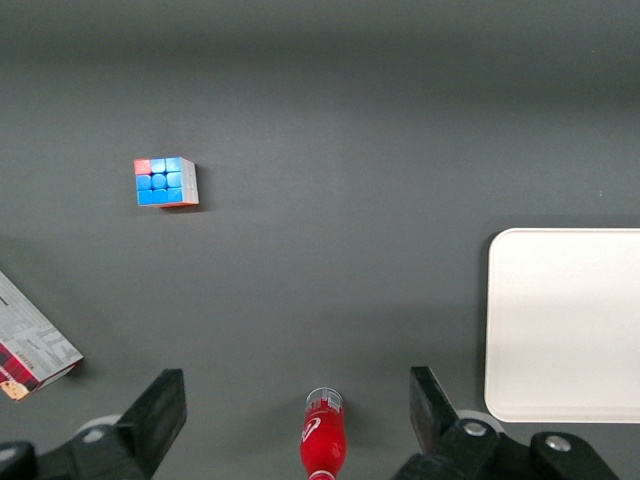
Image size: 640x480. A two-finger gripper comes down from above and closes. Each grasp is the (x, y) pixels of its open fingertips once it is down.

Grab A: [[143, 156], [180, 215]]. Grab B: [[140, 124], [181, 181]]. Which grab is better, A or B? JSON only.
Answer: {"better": "A", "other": "finger_hits_object"}

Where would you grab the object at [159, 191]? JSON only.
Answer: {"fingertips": [[155, 154], [188, 214]]}

